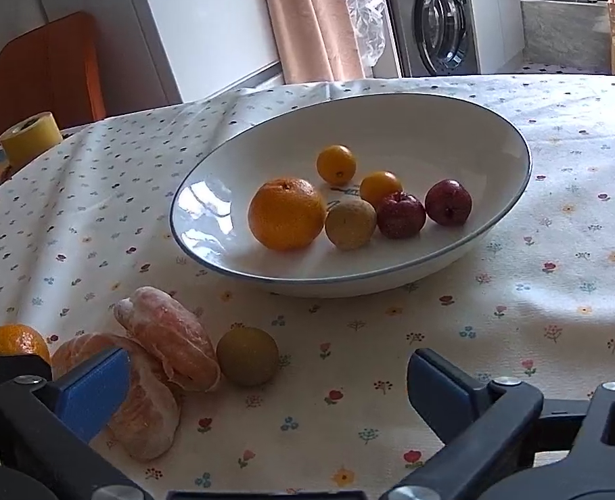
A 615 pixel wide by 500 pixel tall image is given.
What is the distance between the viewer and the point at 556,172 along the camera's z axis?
29.3 centimetres

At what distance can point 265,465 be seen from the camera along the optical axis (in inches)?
7.12

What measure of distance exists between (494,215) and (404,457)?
115 mm

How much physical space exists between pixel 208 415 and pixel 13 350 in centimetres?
8.9

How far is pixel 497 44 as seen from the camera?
7.106 ft

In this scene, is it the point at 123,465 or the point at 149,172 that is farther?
the point at 149,172

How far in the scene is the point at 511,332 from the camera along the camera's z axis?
202mm

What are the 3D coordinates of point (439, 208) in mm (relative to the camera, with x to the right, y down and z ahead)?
(69, -21, 258)

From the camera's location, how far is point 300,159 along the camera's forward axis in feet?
1.147

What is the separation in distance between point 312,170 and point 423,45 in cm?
155.2

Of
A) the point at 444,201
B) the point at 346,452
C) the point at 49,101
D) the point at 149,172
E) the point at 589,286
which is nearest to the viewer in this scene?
the point at 346,452

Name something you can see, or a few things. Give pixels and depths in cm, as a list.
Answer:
- peeled segments (168, 337): 20.2 cm

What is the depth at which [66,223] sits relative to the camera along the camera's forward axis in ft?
1.204

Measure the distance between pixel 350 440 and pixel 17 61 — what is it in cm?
135.4

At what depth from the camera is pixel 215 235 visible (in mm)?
285

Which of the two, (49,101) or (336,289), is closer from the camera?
(336,289)

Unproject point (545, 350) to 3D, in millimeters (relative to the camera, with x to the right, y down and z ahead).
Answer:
(100, 42, 191)

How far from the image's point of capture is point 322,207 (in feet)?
0.895
